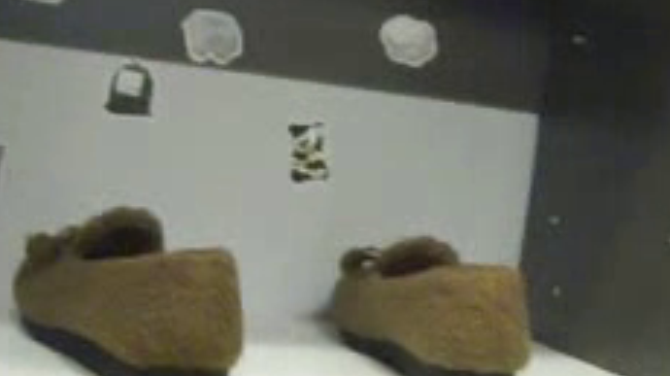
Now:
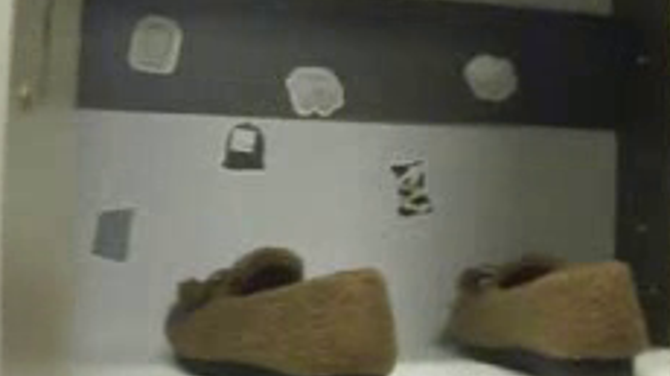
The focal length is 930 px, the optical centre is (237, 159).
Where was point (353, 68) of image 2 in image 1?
[259, 16]
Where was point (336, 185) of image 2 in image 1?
[225, 141]
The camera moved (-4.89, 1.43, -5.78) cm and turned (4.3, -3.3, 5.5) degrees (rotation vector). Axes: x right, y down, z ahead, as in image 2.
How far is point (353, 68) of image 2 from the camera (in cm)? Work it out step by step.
Match in image 1: (259, 16)
Lens distortion: too large to triangulate
Estimated depth ≈ 74.2 cm
